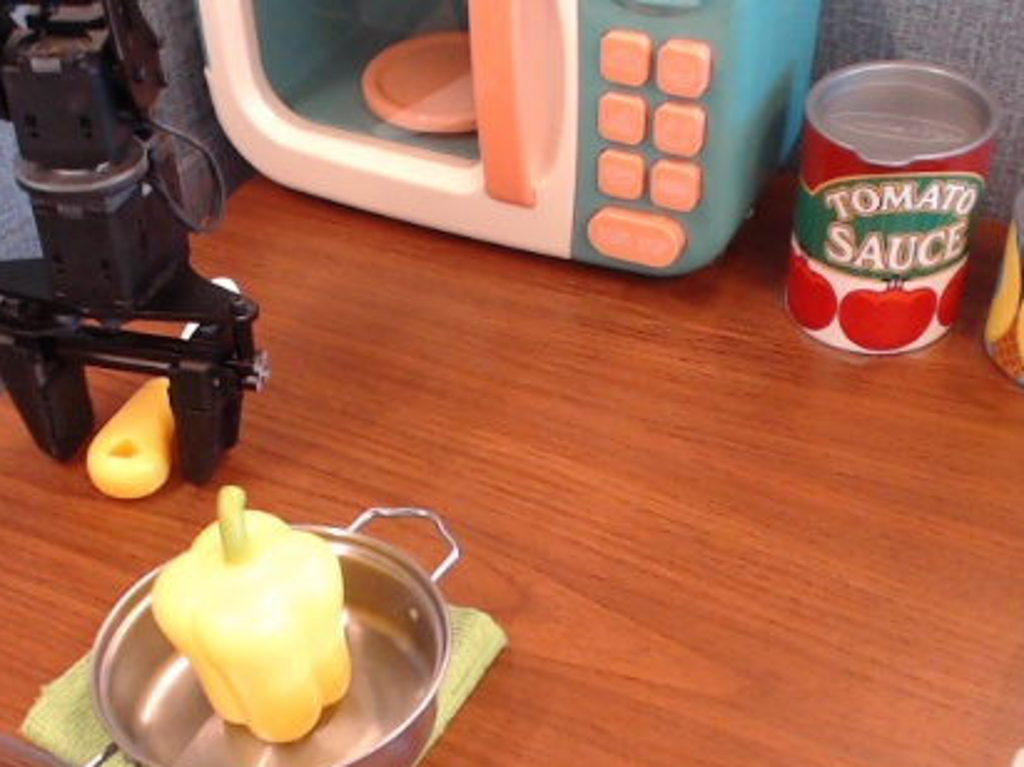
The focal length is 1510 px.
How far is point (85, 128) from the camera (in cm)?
44.3
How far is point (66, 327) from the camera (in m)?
0.51
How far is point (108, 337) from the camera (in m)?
0.50
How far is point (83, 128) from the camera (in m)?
0.44
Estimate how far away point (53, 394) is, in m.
0.52
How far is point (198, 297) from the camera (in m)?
0.49
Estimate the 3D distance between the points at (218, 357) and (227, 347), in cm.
0.8
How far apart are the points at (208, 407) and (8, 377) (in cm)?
7.2
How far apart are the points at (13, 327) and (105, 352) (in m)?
0.03
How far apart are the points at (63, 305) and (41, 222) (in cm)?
2.9
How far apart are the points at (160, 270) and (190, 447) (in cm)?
5.8
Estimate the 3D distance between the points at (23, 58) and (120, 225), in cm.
5.4
